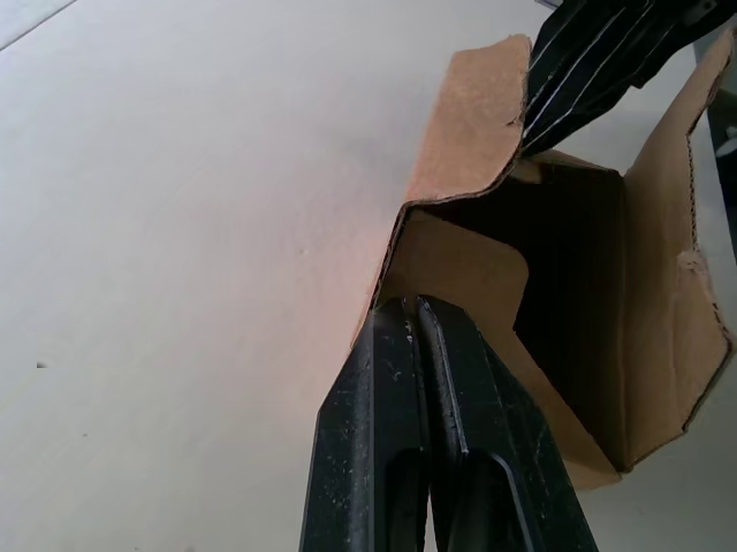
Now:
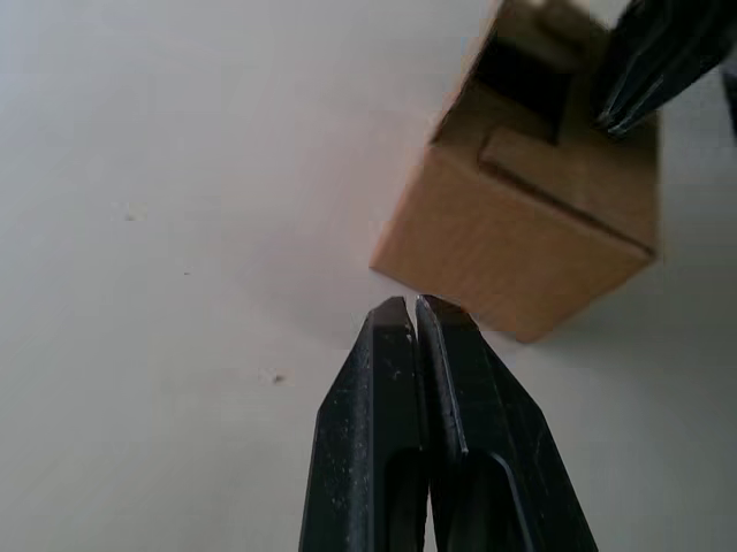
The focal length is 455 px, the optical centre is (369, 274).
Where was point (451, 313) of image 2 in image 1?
on the gripper
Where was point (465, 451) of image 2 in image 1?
on the gripper
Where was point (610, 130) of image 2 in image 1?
moved
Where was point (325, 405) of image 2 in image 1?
on the gripper
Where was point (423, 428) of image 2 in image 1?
on the gripper
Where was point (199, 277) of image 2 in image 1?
[115, 435]
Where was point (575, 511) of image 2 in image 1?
on the gripper
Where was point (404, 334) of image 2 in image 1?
on the gripper
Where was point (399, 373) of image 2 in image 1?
on the gripper
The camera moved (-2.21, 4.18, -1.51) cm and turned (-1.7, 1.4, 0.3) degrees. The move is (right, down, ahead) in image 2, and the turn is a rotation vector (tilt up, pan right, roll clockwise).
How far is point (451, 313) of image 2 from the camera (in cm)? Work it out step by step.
Match in image 1: it moves with the camera, so can't triangulate
Depth by eye ≈ 7.8 cm
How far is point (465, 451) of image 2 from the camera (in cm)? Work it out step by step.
Match in image 1: it moves with the camera, so can't triangulate
Depth by eye ≈ 5.8 cm
